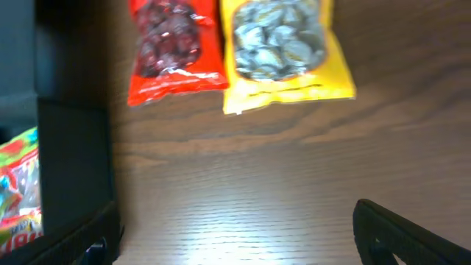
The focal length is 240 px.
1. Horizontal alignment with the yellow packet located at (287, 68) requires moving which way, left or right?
Right
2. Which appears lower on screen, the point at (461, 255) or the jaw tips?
The point at (461, 255)
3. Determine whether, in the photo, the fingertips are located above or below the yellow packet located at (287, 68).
Below
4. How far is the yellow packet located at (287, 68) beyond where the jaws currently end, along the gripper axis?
~13.3 centimetres
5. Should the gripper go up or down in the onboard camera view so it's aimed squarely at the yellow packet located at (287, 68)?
Up
